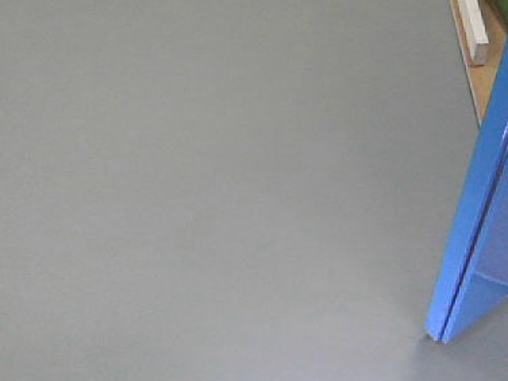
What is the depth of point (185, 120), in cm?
166.1
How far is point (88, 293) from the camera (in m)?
1.387
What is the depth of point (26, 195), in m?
1.539
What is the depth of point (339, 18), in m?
1.930
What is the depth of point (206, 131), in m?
1.638
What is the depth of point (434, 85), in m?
1.734
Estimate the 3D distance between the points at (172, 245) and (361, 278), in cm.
41.7
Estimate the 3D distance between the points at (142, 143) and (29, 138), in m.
0.304
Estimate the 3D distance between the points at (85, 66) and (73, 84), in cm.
7.1
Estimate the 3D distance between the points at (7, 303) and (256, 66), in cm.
80.7
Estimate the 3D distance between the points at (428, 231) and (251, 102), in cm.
56.8
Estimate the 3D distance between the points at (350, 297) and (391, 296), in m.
0.084
